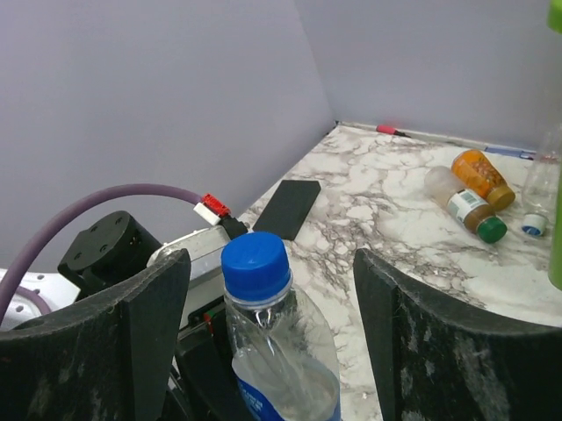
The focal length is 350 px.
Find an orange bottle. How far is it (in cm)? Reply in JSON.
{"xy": [471, 166], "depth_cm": 60.2}
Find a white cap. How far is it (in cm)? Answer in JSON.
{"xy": [533, 225], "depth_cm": 51.7}
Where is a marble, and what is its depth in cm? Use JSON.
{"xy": [373, 205], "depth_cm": 70.7}
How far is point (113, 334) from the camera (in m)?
0.084
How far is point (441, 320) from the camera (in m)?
0.072
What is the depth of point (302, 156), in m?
0.985
